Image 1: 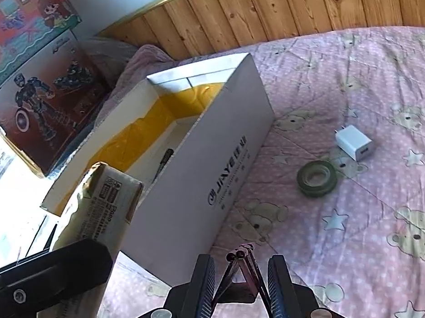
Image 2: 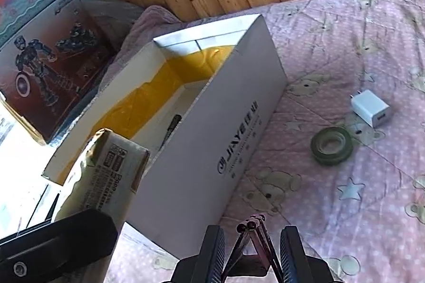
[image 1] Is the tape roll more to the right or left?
right
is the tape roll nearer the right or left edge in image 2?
right
